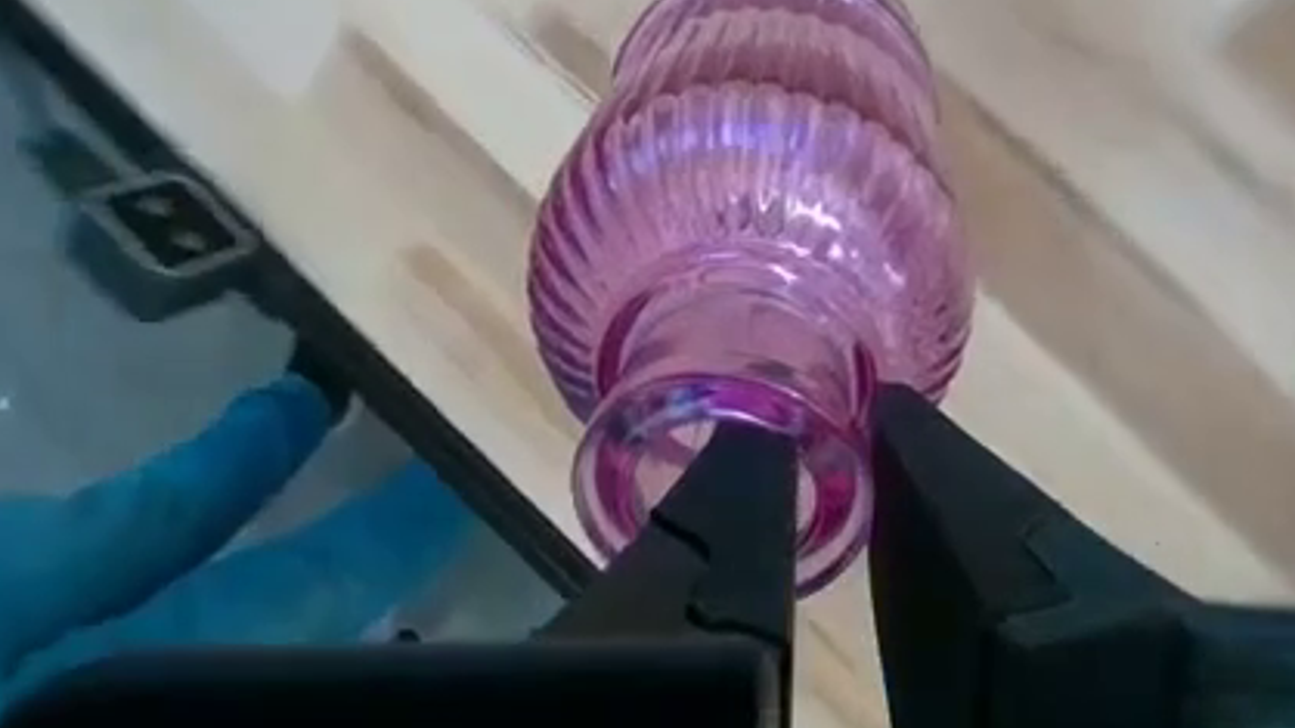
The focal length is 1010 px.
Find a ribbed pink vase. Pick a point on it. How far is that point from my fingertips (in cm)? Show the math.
Where the fingertips would meet: pixel (829, 437), depth ≈ 10.9 cm
Ribbed pink vase: pixel (757, 236), depth ≈ 12.2 cm
Ahead = object depth − fingertip depth = 12.2 − 10.9 = 1.3 cm
Right of the fingertips ≈ -0.7 cm
Down from the fingertips ≈ -2.2 cm
Distance = √(ahead² + right² + down²) = √(1.3² + (-0.7)² + (-2.2)²) = 2.6 cm
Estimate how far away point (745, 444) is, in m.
0.09
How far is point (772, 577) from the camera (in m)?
0.07
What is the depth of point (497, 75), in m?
0.36
